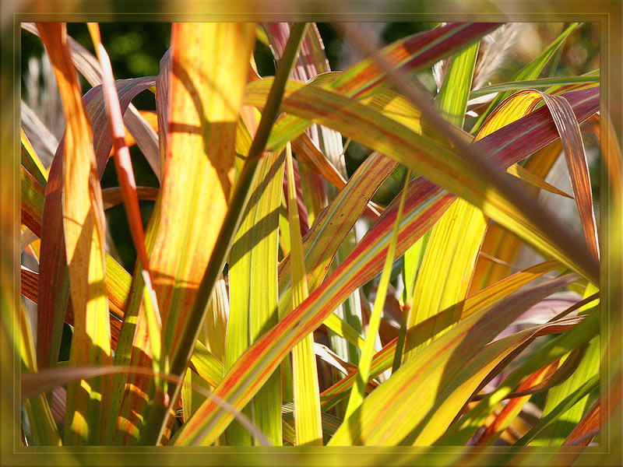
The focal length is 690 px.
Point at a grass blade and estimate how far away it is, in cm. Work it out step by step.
Pixel: (81, 247)
Opposite edges: (59, 23), (93, 440)
Size in pixels = √((93 - 59)² + (440 - 23)²) = 418 px
Actual size ≈ 12.3 cm
Distance = focal length · actual size / size in pixels = 690 · 12.3 / 418 = 20.3 cm
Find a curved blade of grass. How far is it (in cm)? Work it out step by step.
Pixel: (188, 201)
Opposite edges: (138, 440), (222, 23)
Size in pixels = √((222 - 138)² + (440 - 23)²) = 425 px
Actual size ≈ 11.8 cm
Distance = focal length · actual size / size in pixels = 690 · 11.8 / 425 = 19.2 cm
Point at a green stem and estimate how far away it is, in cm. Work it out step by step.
Pixel: (227, 237)
Opposite edges: (149, 443), (301, 22)
Size in pixels = √((301 - 149)² + (443 - 22)²) = 448 px
Actual size ≈ 12.4 cm
Distance = focal length · actual size / size in pixels = 690 · 12.4 / 448 = 19.1 cm
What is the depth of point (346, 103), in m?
0.200
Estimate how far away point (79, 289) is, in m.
0.206
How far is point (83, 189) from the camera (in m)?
0.202
